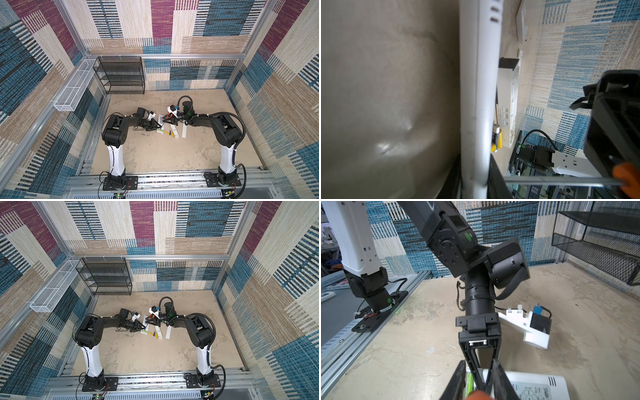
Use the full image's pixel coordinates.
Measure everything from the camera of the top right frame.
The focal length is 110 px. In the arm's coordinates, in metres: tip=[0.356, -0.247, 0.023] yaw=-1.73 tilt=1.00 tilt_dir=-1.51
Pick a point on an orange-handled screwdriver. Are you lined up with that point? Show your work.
Orange-handled screwdriver: at (553, 182)
Where the gripper would land if lowered vertically: (461, 154)
Offset right in the image ≈ 0.054 m
Offset up in the image ≈ -0.037 m
Image right, in the arm's axes = (cos(yaw), sin(yaw)) = (cos(-1.73), sin(-1.73)) = (-0.159, -0.987)
Image up, in the arm's axes = (-sin(yaw), cos(yaw)) = (0.987, -0.159)
Move = offset right · image right + offset up · image up = 0.054 · (-0.159, -0.987) + (-0.037) · (0.987, -0.159) = (-0.045, -0.047) m
Target = tip + move = (0.356, -0.247) + (-0.045, -0.047) = (0.311, -0.294) m
Distance to move = √((-0.045)² + (-0.047)²) = 0.065 m
Lined up (within 0.02 m)? 0.065 ≥ 0.02, so no
